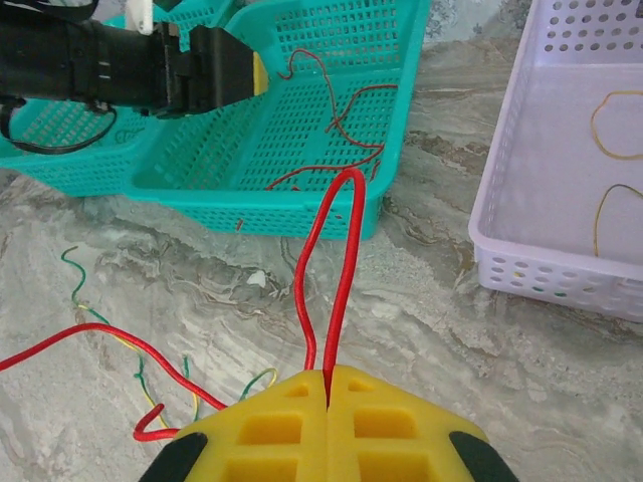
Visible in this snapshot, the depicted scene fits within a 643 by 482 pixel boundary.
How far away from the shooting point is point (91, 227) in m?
0.52

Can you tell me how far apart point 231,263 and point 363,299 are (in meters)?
0.15

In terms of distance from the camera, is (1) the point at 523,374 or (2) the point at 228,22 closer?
(1) the point at 523,374

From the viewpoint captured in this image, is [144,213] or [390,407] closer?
[390,407]

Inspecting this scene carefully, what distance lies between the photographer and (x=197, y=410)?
1.089ft

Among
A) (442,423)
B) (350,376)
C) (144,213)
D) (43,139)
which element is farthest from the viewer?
(43,139)

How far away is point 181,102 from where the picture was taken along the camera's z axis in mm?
292

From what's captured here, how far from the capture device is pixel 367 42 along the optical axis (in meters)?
0.52

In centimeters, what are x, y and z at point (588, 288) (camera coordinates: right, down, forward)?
(17.7, 3.2, 26.0)

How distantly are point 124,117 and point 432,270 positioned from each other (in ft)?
1.90

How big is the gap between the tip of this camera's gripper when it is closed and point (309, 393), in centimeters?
1.5

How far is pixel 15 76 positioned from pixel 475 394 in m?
0.37

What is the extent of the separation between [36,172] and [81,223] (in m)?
0.08

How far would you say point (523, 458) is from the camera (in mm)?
253

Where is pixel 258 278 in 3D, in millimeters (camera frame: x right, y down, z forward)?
(-64, 37, 395)

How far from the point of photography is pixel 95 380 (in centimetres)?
37.6

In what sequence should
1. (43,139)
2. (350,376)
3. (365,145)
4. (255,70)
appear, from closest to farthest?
(350,376)
(255,70)
(365,145)
(43,139)

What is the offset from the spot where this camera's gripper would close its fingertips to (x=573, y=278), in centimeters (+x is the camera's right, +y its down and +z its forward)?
(16.4, -1.1, 16.3)

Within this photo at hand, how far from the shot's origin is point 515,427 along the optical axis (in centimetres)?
26.4

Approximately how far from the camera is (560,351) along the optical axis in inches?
11.17

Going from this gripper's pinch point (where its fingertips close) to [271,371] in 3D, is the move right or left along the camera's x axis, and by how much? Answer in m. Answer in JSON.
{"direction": "left", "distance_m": 0.045}

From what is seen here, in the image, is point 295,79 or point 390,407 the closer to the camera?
point 390,407

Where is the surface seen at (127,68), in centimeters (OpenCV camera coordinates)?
(-14.1, -12.5, 28.1)

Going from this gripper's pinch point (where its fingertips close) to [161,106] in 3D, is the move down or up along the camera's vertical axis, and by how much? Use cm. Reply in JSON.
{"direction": "up", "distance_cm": 14.0}

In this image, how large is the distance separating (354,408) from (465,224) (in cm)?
32.5

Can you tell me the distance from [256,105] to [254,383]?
0.37 metres

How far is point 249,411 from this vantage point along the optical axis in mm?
72
